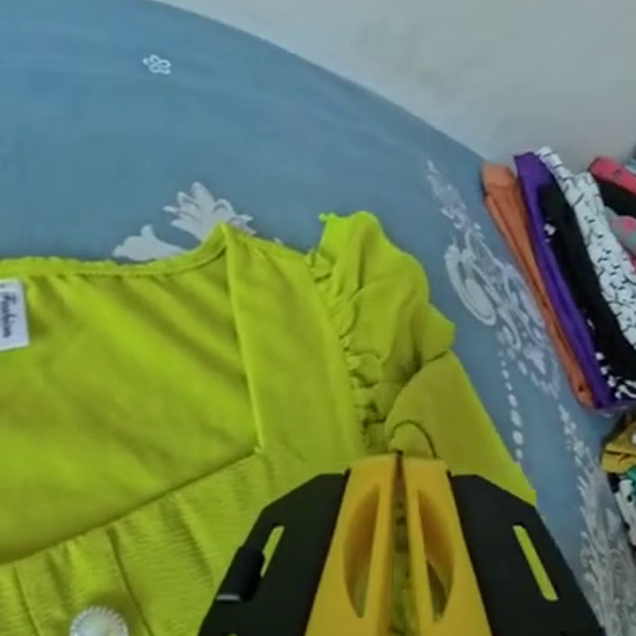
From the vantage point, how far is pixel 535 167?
83.9 cm

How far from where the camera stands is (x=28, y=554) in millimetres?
179

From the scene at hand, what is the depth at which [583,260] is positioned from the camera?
2.383 ft

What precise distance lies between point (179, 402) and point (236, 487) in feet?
0.205

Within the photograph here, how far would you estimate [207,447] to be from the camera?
0.264 meters

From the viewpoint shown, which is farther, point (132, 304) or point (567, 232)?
point (567, 232)

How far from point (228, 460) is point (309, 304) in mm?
150

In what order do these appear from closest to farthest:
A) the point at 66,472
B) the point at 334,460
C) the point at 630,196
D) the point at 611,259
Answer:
1. the point at 66,472
2. the point at 334,460
3. the point at 611,259
4. the point at 630,196

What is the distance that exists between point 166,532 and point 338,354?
0.187m

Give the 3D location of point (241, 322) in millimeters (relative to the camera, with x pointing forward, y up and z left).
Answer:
(327, -1, 54)

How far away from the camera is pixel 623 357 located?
64.8 centimetres

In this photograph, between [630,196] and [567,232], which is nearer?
[567,232]

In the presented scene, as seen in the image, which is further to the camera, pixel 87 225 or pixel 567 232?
pixel 567 232

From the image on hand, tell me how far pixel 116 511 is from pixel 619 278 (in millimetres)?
812

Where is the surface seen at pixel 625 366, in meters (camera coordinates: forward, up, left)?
(0.647, -0.050, -0.510)

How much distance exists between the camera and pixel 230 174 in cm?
43.4

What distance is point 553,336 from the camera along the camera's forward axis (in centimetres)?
76.7

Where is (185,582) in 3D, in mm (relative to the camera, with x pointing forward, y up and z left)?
(210, -134, 77)

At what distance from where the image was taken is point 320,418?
0.321 meters

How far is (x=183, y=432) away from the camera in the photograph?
0.261 metres

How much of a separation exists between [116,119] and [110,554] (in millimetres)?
384

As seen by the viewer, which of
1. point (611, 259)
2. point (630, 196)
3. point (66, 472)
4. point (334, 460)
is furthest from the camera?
point (630, 196)

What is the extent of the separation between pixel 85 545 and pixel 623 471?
2.513ft
